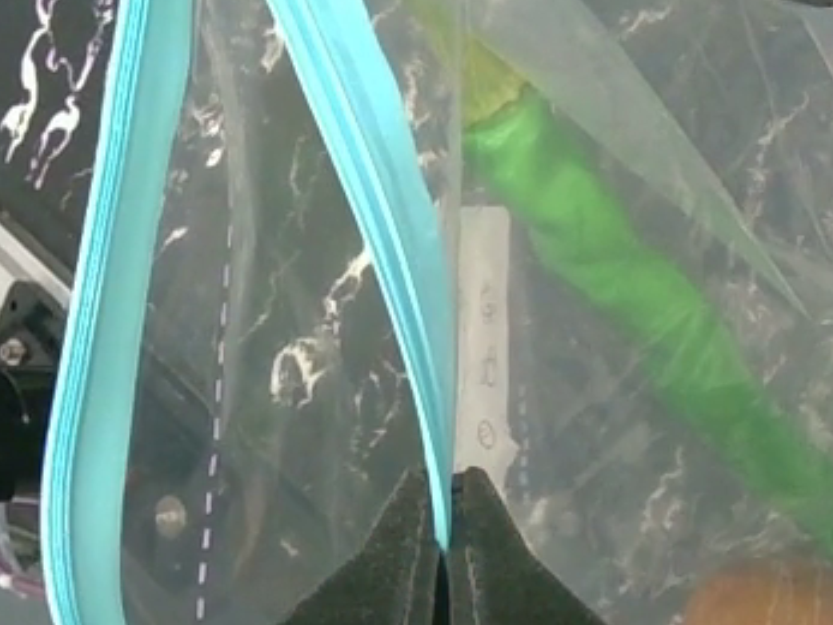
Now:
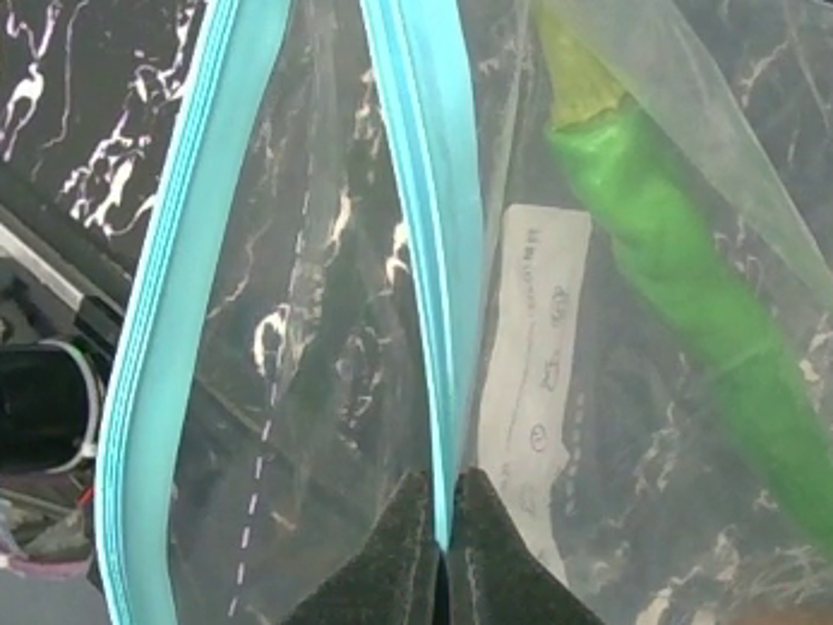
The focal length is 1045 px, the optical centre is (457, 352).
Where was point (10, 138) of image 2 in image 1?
[42, 167]
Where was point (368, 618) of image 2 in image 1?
on the gripper
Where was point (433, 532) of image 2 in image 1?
on the gripper
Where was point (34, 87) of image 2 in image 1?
[70, 119]
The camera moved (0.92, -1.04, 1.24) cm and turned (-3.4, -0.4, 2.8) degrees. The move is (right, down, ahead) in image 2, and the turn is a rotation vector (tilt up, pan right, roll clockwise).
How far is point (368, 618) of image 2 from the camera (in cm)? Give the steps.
Same point in image 1: it moves with the camera, so can't triangulate
Depth: about 9.0 cm
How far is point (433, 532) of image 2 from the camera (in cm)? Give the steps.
Same point in image 1: it moves with the camera, so can't triangulate
Depth: about 11.7 cm
